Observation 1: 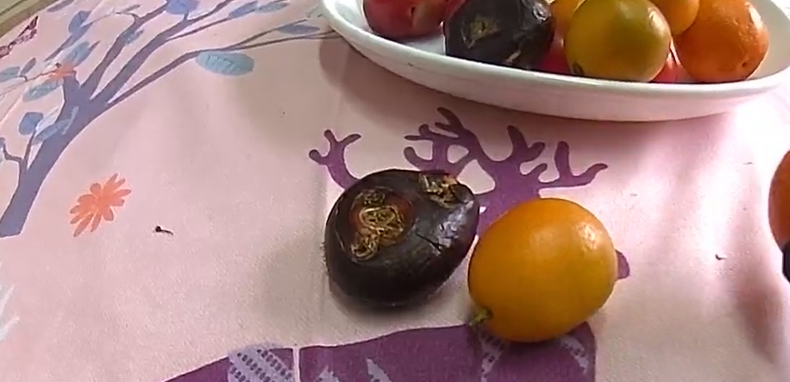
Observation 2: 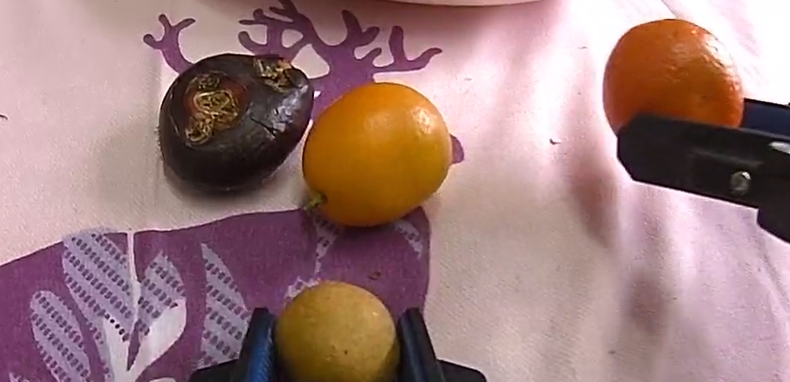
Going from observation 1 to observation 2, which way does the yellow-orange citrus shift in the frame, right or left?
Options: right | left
left
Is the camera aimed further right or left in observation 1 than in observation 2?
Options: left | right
left
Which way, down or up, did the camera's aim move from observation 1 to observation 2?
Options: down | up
down
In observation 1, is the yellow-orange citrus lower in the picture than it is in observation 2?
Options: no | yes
yes
